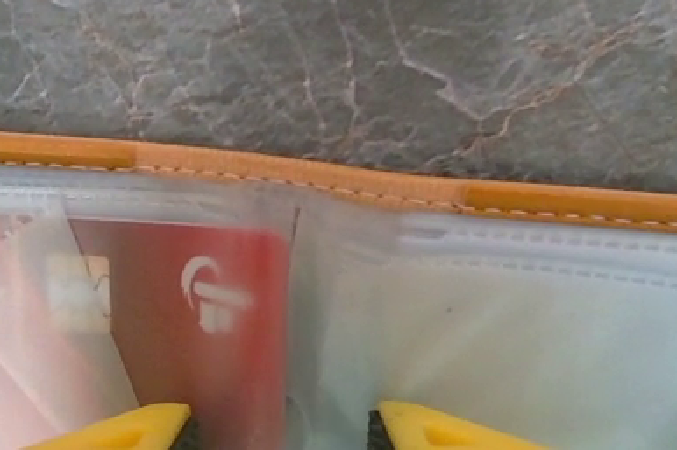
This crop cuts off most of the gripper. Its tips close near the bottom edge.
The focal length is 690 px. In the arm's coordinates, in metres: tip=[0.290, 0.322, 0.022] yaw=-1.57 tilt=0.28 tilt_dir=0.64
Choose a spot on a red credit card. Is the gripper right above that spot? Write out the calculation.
Red credit card: pixel (13, 312)
Where the gripper would land: (285, 432)
Error right in the image: about -0.036 m
Error up in the image: about 0.017 m
Image right, in the arm's axes = (cos(yaw), sin(yaw)) = (cos(-1.57), sin(-1.57)) = (0.001, -1.000)
Image up, in the arm's axes = (-sin(yaw), cos(yaw)) = (1.000, 0.001)
Move = error right * image right + error up * image up = -0.036 * (0.001, -1.000) + 0.017 * (1.000, 0.001) = (0.017, 0.036) m
Goal = tip + move = (0.290, 0.322) + (0.017, 0.036) = (0.307, 0.358) m
Distance to move = sqrt(0.017^2 + 0.036^2) = 0.040 m
Lined up (within 0.02 m)? 0.040 >= 0.02, so no
